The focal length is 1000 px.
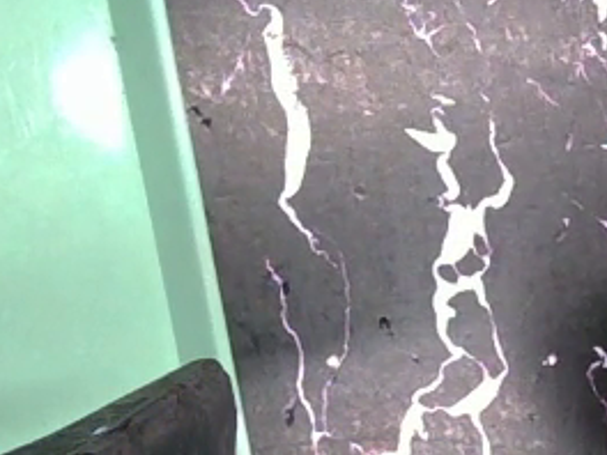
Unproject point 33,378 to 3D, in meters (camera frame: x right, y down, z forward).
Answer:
(-0.060, 0.035, 0.251)

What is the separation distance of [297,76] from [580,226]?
0.087 metres

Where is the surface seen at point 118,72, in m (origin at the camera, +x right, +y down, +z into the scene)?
(-0.041, -0.036, 0.251)

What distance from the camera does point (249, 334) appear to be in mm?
261

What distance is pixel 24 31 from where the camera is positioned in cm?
24.8

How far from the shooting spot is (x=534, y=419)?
0.272 metres

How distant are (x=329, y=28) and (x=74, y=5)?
0.195ft

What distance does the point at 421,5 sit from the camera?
26.4cm

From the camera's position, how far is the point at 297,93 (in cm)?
26.1

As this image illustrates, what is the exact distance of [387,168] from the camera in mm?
265

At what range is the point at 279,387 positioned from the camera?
0.861ft

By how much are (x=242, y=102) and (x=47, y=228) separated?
0.054m

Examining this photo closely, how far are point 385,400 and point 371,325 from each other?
0.068 feet

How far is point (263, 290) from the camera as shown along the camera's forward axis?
261 millimetres

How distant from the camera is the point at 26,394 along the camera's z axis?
251mm

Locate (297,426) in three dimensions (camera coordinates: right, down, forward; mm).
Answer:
(0, 52, 263)
